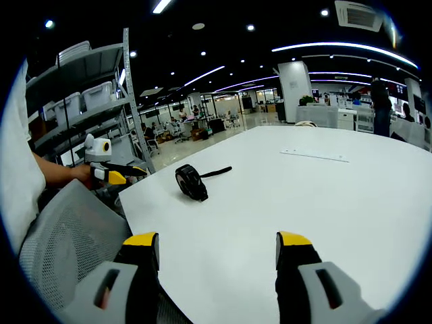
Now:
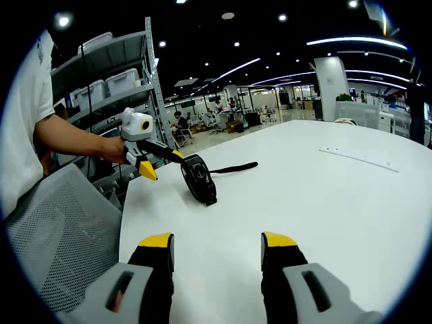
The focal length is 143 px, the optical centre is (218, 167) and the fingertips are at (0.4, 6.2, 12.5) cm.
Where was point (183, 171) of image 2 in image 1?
[180, 177]
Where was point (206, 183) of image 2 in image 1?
[198, 186]
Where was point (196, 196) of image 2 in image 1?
[193, 196]
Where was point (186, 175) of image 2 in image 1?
[183, 180]
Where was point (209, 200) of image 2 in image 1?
[203, 198]
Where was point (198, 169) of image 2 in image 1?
[193, 175]
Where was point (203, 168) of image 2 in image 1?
[196, 174]
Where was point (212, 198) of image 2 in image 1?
[205, 197]
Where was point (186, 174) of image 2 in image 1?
[183, 180]
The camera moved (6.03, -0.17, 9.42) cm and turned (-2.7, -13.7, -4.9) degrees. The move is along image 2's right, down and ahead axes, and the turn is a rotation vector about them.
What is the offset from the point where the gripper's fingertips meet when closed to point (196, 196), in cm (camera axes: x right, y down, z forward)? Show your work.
In image 1: (193, 196)
Lens distortion: small
With the camera's turn undone = (193, 196) rotated by (2.7, 13.7, 4.9) degrees = (225, 188)
Parallax in x = 225 - 196 = 29 px
Pixels from centre = 225 - 218 = 7 px
Depth = (focal length * move right - pixels from centre * move ahead) / parallax = (143 * 6.03 - 7 * 9.42) / 29 = (862.29 - 65.94) / 29 = 796.35 / 29 = 27.5 cm
Right of the camera = (x - centre x) * depth / focal length = (196 - 218) * 27.5 / 143 = -4.2 cm
Down from the camera = (y - centre y) * depth / focal length = (196 - 167) * 27.5 / 143 = 5.6 cm
Offset = (right, down, depth) - fingertips = (-4.2, 5.6, 27.5) - (0.4, 6.2, 12.5) = (-4.6, -0.6, 15.0) cm
Between the fingers? no
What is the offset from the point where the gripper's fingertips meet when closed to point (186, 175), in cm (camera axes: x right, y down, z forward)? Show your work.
In image 1: (183, 180)
Lens distortion: small
With the camera's turn undone = (183, 180) rotated by (2.7, 13.7, 4.9) degrees = (217, 171)
Parallax in x = 217 - 186 = 31 px
Pixels from centre = 217 - 218 = -1 px
Depth = (focal length * move right - pixels from centre * move ahead) / parallax = (143 * 6.03 - (-1) * 9.42) / 31 = (862.29 - (-9.42)) / 31 = 871.71 / 31 = 28.1 cm
Right of the camera = (x - centre x) * depth / focal length = (186 - 218) * 28.1 / 143 = -6.3 cm
Down from the camera = (y - centre y) * depth / focal length = (175 - 167) * 28.1 / 143 = 1.6 cm
Offset = (right, down, depth) - fingertips = (-6.3, 1.6, 28.1) - (0.4, 6.2, 12.5) = (-6.7, -4.6, 15.6) cm
Between the fingers? no
